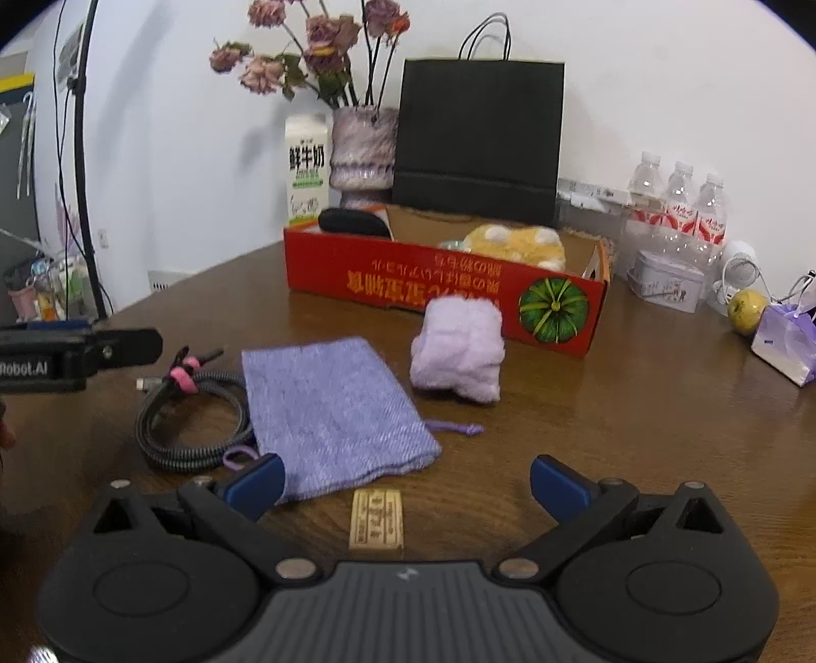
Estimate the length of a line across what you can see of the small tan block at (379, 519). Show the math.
True span: about 2.2 cm
Edge pixels: (350, 519), (403, 519)
Span in pixels = 403 - 350 = 53 px
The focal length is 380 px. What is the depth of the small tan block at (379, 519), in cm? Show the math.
Depth = focal length * true span / span in pixels = 380 * 2.2 / 53 = 15.8 cm
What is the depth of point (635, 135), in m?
0.45
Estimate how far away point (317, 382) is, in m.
0.25
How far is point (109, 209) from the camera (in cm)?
100.8
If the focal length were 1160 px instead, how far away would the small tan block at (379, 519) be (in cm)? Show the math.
Depth = focal length * true span / span in pixels = 1160 * 2.2 / 53 = 48.2 cm
